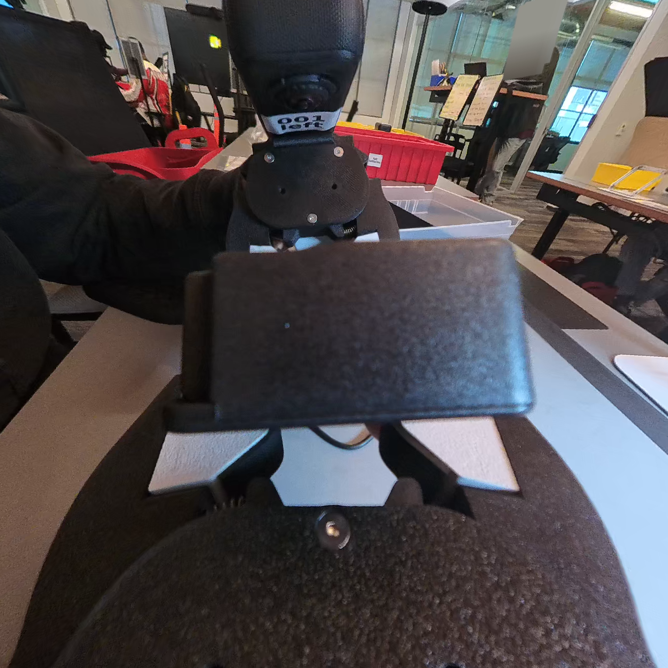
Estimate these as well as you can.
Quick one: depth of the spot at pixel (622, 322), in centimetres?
44.2

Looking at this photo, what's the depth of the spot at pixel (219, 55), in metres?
4.366

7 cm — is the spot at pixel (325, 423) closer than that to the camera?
Yes

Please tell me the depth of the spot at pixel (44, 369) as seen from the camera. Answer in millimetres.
262

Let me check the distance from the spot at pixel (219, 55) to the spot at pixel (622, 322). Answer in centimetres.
625.6

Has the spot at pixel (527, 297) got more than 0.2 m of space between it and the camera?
Yes

